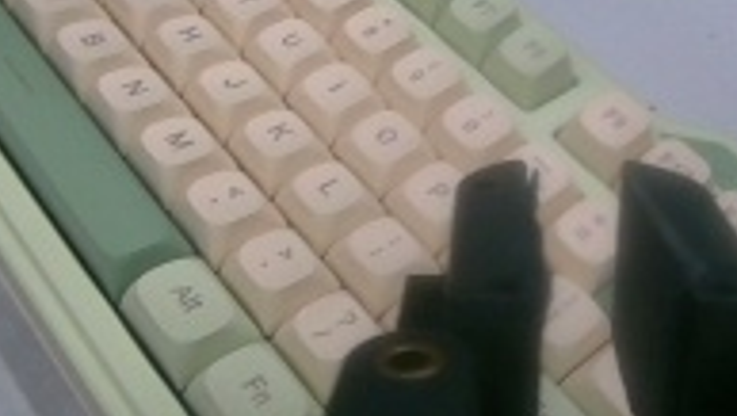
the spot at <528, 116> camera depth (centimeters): 20.2
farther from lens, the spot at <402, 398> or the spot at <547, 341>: spot at <547, 341>
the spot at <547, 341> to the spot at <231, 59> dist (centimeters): 10.2
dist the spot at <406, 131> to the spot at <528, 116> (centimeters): 3.3
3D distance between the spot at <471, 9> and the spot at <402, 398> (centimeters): 16.1
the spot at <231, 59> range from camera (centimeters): 20.5
